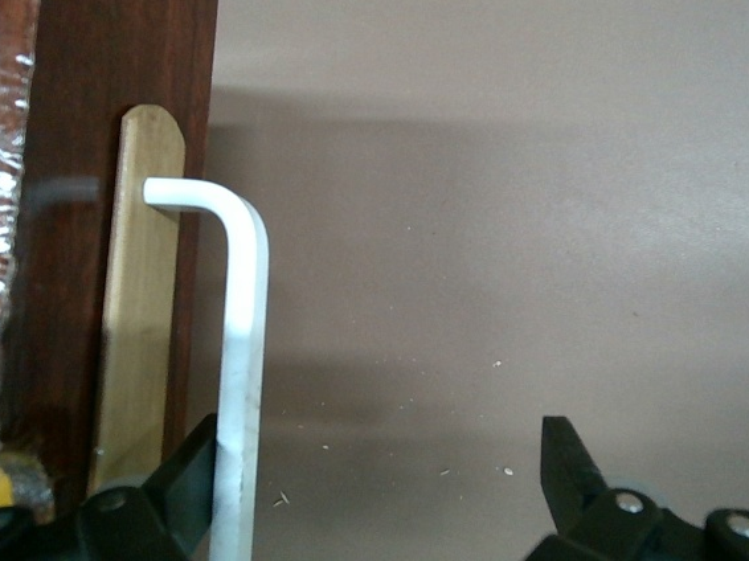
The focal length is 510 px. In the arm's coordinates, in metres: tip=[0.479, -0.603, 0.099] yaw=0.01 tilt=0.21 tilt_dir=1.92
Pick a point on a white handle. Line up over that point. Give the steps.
White handle: at (230, 541)
Spot straight below the gripper: (418, 390)
Gap right in the image: about -0.037 m
Gap up in the image: about -0.016 m
Image right, in the arm's axes = (cos(yaw), sin(yaw)) = (cos(0.01), sin(0.01)) = (1.000, 0.010)
Image up, in the arm's axes = (-sin(yaw), cos(yaw)) = (-0.010, 1.000)
Move = gap right * image right + gap up * image up = -0.037 * (1.000, 0.010) + (-0.016) * (-0.010, 1.000) = (-0.037, -0.016) m
Goal = tip + move = (0.479, -0.603) + (-0.037, -0.016) = (0.442, -0.619) m
Distance to move = sqrt((-0.037)^2 + (-0.016)^2) = 0.040 m
Lined up already (within 0.02 m)? 0.040 >= 0.02, so no
